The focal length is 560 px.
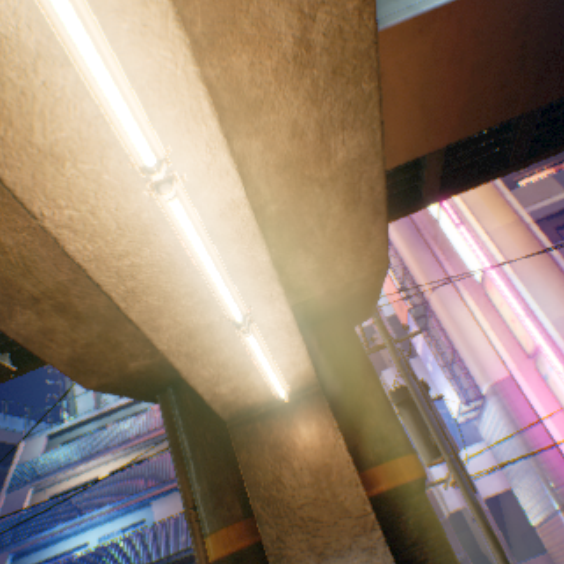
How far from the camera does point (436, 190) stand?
10706mm

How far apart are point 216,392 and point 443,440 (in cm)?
565

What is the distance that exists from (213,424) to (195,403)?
48cm

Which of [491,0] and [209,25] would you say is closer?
[209,25]

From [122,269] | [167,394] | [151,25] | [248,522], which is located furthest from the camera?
[167,394]

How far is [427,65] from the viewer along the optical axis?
611cm

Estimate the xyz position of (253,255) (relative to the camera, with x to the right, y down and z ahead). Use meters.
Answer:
(-0.28, -0.26, 5.27)

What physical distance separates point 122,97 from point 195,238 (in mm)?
1425

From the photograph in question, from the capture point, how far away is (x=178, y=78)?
3.48 metres

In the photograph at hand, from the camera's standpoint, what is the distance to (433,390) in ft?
87.3

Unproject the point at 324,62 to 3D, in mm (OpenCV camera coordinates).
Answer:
(332, -1790, 4546)

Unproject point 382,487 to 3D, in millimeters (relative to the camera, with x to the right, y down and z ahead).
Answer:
(1358, 2822, 7906)

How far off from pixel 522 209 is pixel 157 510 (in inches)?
784

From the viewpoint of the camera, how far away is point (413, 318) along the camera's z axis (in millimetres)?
24550

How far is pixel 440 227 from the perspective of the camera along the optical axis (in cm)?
2462

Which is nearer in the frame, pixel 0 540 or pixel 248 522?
pixel 248 522

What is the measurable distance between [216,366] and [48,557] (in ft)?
70.8

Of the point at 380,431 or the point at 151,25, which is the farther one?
the point at 380,431

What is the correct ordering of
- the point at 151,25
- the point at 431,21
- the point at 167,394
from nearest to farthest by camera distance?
the point at 151,25 → the point at 431,21 → the point at 167,394

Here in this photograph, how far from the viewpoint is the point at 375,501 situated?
787cm

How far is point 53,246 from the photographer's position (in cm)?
514

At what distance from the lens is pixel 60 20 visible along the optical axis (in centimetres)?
291

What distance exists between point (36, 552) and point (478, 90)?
2507 cm
